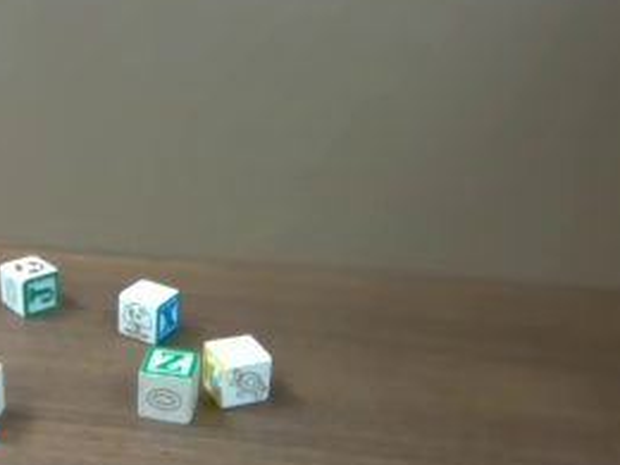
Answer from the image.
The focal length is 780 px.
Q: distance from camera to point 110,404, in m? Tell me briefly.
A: Roughly 0.431 metres.
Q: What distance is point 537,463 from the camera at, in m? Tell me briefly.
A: Depth: 0.437 metres.
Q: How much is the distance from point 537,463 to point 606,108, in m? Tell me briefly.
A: Approximately 0.302 metres.
